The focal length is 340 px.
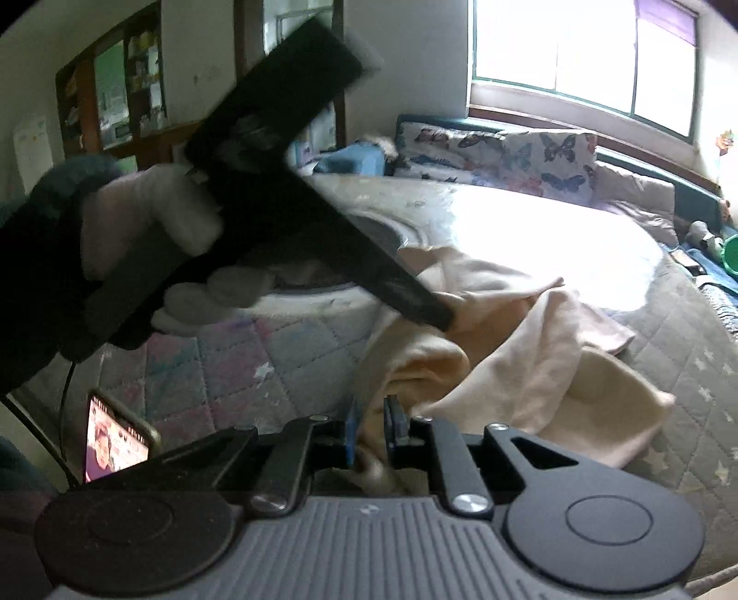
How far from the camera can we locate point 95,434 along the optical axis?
171 millimetres

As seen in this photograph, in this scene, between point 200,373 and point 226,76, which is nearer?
point 200,373

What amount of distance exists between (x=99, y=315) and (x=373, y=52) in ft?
7.54

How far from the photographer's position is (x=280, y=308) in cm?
32.2

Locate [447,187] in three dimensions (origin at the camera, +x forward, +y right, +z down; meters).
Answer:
(0.642, 0.157, -0.267)

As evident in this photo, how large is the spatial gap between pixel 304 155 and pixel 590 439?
420.0 cm

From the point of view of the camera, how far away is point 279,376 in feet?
0.82

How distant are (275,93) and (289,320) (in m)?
0.22

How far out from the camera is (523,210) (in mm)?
549

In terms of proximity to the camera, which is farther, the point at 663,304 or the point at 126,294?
the point at 663,304

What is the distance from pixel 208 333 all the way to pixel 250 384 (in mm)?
82

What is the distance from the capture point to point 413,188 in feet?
2.07

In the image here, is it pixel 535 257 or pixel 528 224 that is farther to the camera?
pixel 528 224

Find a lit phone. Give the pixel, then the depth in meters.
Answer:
(116, 443), 0.165 meters

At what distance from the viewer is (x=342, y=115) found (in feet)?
6.55

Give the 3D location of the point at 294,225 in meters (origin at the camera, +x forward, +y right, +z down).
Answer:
(0.123, -0.028, -0.035)

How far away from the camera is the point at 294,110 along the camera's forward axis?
0.11m

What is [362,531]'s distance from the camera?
4.9 centimetres
